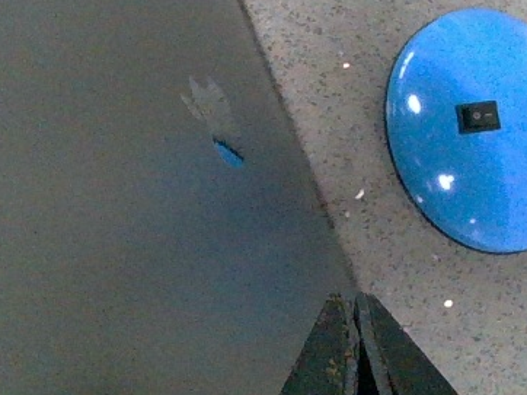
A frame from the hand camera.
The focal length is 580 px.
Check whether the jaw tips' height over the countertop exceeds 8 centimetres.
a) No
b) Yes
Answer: b)
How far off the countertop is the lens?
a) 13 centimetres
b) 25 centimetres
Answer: b)
